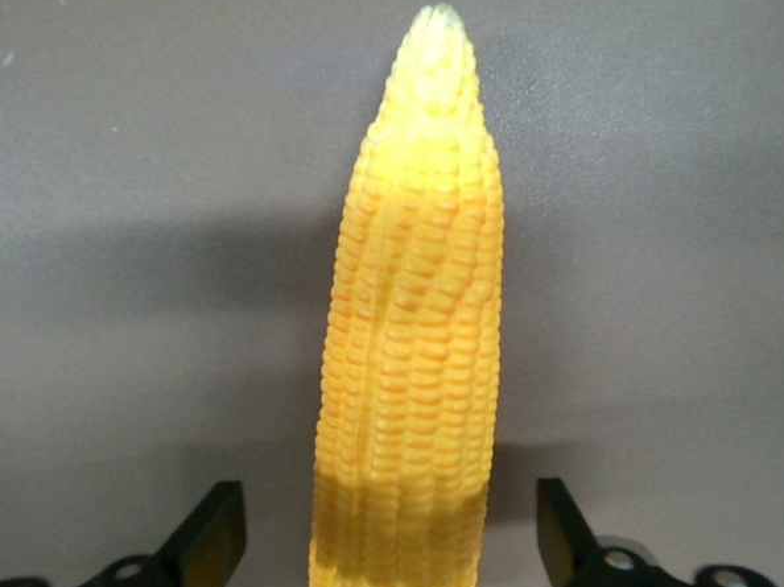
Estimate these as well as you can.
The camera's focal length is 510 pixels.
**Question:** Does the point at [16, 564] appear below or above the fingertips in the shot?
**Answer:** Below

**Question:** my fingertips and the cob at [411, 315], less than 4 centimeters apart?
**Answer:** No

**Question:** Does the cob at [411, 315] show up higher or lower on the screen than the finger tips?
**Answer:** Higher

